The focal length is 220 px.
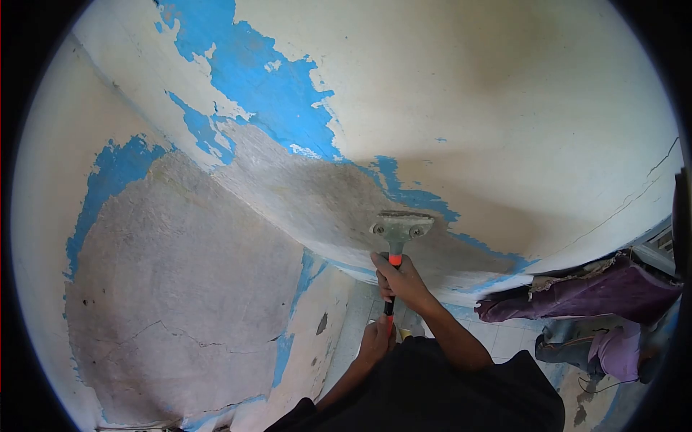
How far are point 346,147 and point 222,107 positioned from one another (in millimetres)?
162

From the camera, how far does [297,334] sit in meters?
1.09

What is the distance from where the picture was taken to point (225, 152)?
327mm

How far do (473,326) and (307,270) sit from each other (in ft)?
4.88

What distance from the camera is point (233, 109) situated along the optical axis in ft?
0.68

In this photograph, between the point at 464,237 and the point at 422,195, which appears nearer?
the point at 422,195

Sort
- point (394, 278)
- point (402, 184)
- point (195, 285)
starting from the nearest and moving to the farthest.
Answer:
point (402, 184)
point (394, 278)
point (195, 285)

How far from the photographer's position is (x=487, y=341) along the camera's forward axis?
4.978ft

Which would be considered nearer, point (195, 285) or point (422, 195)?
point (422, 195)

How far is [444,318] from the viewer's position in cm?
34.4

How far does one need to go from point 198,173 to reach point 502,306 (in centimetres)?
102.8

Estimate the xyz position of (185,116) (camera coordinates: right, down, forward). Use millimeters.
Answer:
(-252, -164, 238)

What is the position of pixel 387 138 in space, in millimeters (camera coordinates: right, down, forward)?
(34, -82, 197)

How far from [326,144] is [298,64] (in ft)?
0.35

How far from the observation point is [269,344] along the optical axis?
0.83 meters

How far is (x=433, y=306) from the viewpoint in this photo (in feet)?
1.11

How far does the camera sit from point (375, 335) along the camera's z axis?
40.9cm

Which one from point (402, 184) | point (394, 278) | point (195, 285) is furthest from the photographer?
point (195, 285)

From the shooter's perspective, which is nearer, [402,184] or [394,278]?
[402,184]

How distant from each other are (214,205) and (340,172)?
15.90 inches

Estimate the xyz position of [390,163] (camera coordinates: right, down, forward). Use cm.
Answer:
(4.3, -6.6, 23.5)

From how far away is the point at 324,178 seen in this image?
12.43 inches

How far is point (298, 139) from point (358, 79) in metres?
0.12
